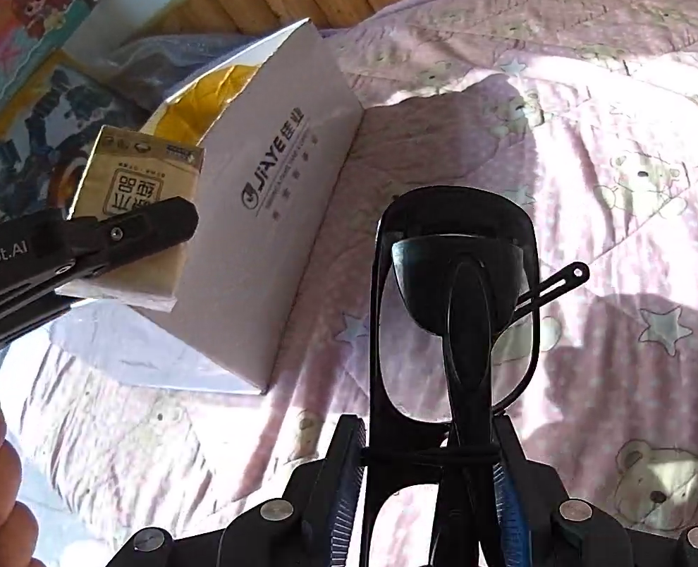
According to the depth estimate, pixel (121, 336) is 10.5 inches from the camera.
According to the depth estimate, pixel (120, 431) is 14.0 inches from the camera.
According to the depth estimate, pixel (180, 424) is 12.3 inches from the camera.
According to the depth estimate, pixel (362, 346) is 10.2 inches from the camera.
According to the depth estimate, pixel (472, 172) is 11.8 inches from the camera.
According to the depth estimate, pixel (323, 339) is 11.0 inches from the camera.
